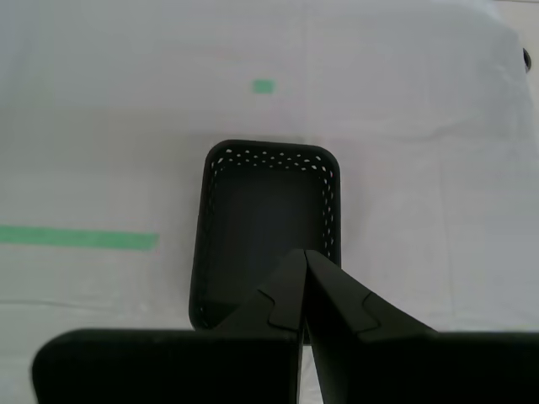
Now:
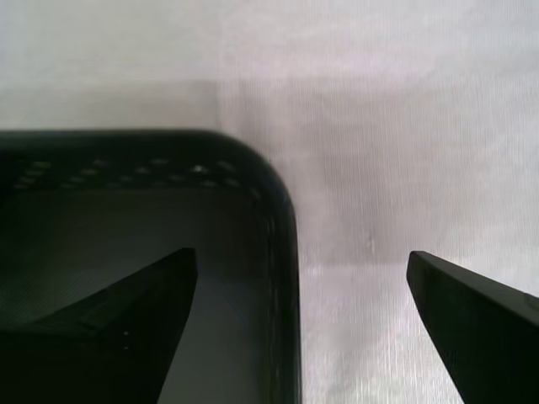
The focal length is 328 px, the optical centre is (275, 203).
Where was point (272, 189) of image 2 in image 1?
[333, 164]
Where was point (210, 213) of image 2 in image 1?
[301, 183]
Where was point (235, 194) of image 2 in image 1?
[310, 177]
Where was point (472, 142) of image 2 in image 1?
[396, 167]
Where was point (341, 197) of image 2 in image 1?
[348, 182]
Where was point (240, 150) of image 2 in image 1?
[325, 154]
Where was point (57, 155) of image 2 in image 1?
[273, 152]
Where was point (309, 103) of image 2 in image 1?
[337, 148]
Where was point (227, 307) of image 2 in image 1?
[306, 216]
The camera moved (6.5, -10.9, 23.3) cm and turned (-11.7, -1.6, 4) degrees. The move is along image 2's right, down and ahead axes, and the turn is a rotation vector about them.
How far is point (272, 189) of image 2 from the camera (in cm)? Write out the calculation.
Match in image 1: (333, 164)
Lens distortion: small
Without the rotation = (333, 164) rotated by (11.7, 1.6, -4) degrees = (340, 88)
Disparity in y = 88 - 189 = -101 px
Pixels from centre = 88 - 203 = -115 px
Depth = (focal length * move down - pixels from centre * move ahead) / disparity = (328 * (-10.9) - (-115) * 23.3) / (-101) = (-3575.2 - (-2679.5)) / (-101) = -895.7 / (-101) = 8.9 cm
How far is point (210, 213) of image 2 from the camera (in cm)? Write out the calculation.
Match in image 1: (301, 183)
Lens distortion: small
Without the rotation = (301, 183) rotated by (11.7, 1.6, -4) degrees = (307, 112)
Disparity in y = 112 - 213 = -101 px
Pixels from centre = 112 - 203 = -91 px
Depth = (focal length * move down - pixels from centre * move ahead) / disparity = (328 * (-10.9) - (-91) * 23.3) / (-101) = (-3575.2 - (-2120.3)) / (-101) = -1454.9 / (-101) = 14.4 cm
